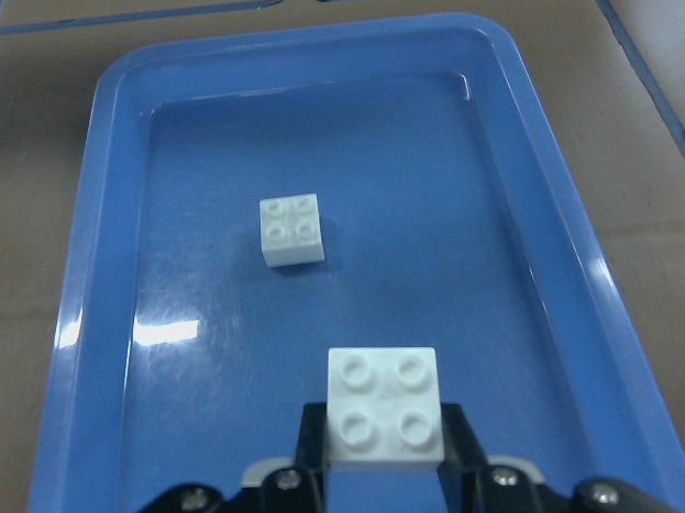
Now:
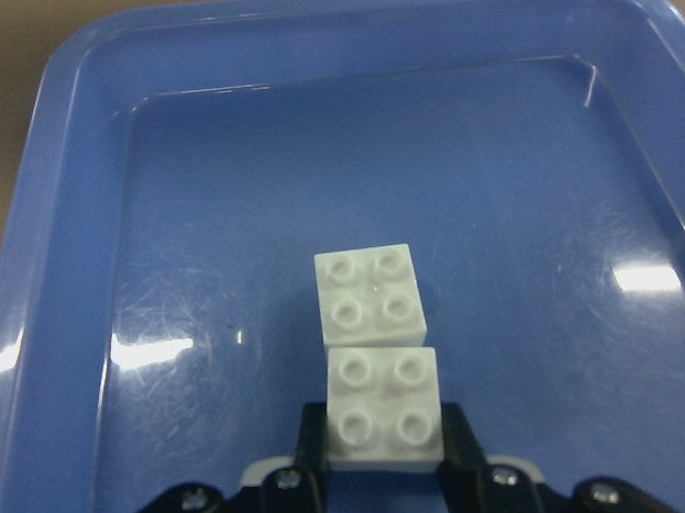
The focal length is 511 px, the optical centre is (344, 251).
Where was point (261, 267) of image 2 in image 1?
[232, 211]
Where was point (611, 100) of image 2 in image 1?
[474, 101]
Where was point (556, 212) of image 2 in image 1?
[422, 176]
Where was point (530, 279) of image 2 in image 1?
[398, 217]
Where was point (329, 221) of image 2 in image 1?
[276, 183]
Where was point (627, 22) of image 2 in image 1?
[482, 48]
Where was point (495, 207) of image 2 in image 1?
[383, 173]
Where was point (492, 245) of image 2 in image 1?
[377, 197]
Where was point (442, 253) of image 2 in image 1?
[345, 201]
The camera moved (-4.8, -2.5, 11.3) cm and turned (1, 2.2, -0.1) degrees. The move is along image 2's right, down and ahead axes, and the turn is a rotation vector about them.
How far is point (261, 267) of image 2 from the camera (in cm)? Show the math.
Match in image 1: (232, 211)
Lens distortion: small
With the camera's turn undone = (232, 211) rotated by (-1, -2.2, 0.1) degrees = (211, 219)
Disparity in x = 211 − 261 = -50 px
Pixels from centre = 211 − 344 = -133 px
Depth = (focal length × move right − pixels from centre × move ahead) ÷ disparity = (511 × (-4.8) − (-133) × 11.3) ÷ (-50) = (-2452.8 − (-1502.9)) ÷ (-50) = -949.9 ÷ (-50) = 19.0 cm
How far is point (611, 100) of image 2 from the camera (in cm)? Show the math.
Match in image 1: (474, 101)
Lens distortion: small
With the camera's turn undone = (474, 101) rotated by (-1, -2.2, 0.1) degrees = (453, 112)
Disparity in x = 453 − 611 = -158 px
Pixels from centre = 453 − 344 = 109 px
Depth = (focal length × move right − pixels from centre × move ahead) ÷ disparity = (511 × (-4.8) − 109 × 11.3) ÷ (-158) = (-2452.8 − 1231.7) ÷ (-158) = -3684.5 ÷ (-158) = 23.3 cm
